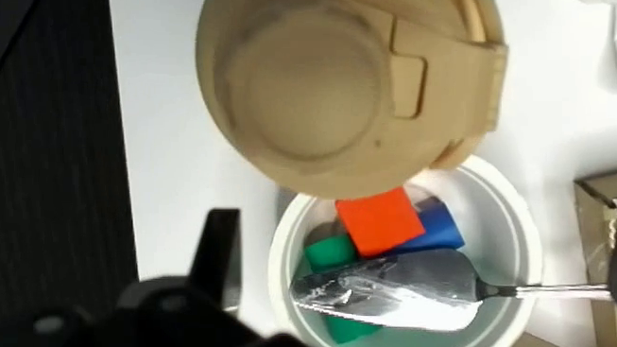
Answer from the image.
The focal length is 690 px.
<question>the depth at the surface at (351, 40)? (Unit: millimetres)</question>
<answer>154 mm</answer>
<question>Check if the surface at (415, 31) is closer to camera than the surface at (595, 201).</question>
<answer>yes</answer>
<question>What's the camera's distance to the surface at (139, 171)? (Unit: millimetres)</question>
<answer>434 mm</answer>
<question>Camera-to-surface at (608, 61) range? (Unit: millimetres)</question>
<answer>422 mm</answer>
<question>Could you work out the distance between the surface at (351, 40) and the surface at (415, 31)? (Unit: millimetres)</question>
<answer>27 mm</answer>
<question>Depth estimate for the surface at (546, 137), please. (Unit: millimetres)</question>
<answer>435 mm</answer>
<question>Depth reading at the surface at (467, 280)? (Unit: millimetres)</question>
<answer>401 mm</answer>
